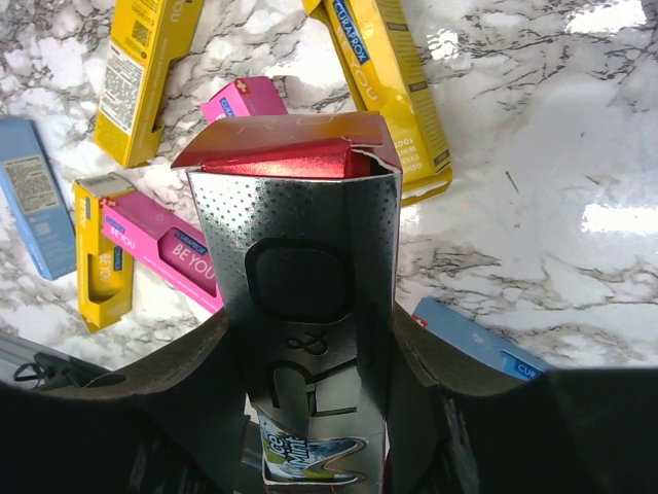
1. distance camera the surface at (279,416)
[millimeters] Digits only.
130
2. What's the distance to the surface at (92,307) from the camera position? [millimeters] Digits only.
405
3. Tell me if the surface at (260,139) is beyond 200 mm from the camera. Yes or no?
no
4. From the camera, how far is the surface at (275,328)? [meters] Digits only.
0.106
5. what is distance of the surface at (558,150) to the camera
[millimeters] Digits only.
201
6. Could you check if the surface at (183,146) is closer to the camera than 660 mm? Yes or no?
yes
